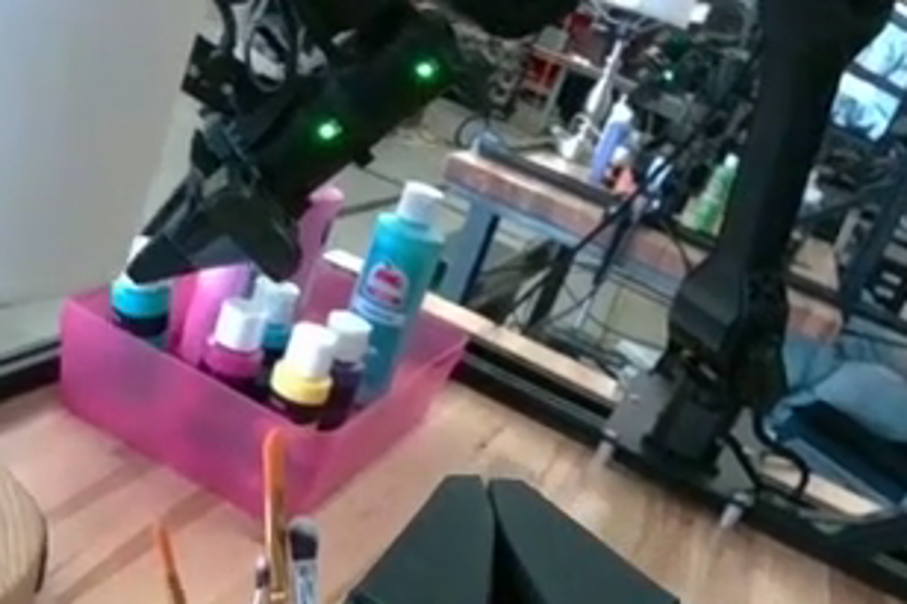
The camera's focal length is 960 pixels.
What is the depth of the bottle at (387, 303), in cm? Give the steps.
Physical span ≈ 15.3 cm
Endpoints: (359, 395), (424, 187)
Apparent span = sqrt((424 - 359)^2 + (395 - 187)^2) = 218 px
Depth = focal length * physical span / apparent span = 960 * 15.3 / 218 = 67.4 cm
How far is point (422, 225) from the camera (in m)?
0.658
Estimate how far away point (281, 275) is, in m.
0.463
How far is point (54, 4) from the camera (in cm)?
26.1
